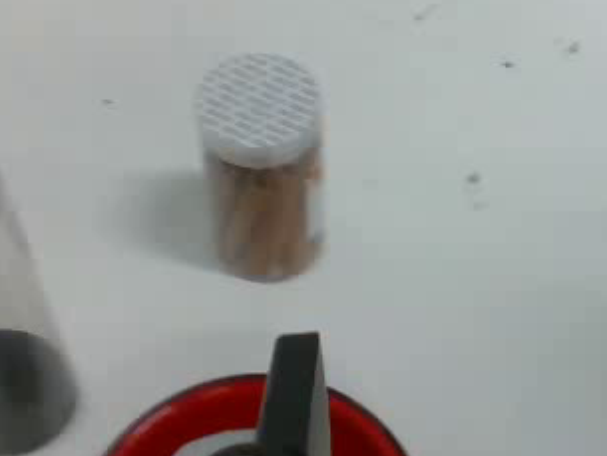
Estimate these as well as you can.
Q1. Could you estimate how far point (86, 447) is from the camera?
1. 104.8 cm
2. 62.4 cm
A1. 2.

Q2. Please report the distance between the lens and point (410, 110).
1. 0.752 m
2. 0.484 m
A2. 1.

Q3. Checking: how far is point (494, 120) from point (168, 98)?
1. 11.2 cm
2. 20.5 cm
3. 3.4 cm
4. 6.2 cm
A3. 2.

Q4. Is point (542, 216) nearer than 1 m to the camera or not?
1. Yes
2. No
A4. 1.

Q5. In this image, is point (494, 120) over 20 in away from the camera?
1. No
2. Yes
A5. 2.

